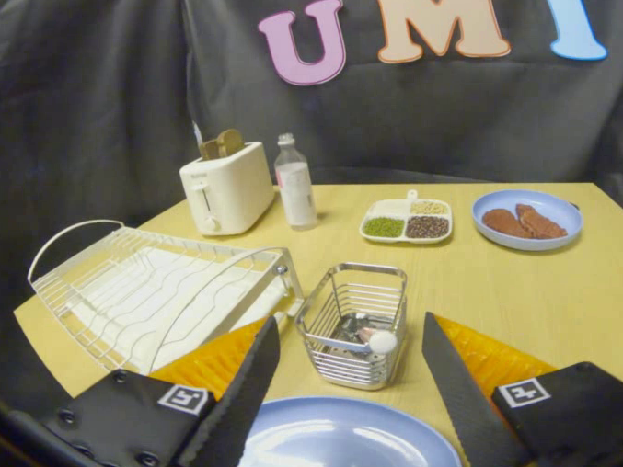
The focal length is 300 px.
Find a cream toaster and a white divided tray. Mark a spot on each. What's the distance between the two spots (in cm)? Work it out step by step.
Cream toaster: at (225, 182), depth: about 52.4 cm
White divided tray: at (398, 210), depth: about 54.9 cm
Difference in the image plane: about 32.4 cm
Depth difference = 54.9 - 52.4 = 2.5 cm
Total distance = sqrt(difference in the image plane^2 + depth difference^2) = sqrt(32.4^2 + 2.5^2) = 32.5 cm
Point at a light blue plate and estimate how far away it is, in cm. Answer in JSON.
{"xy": [549, 205], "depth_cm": 45.8}
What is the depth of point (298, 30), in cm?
75.8
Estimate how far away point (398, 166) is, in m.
0.833
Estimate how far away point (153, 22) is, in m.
0.739
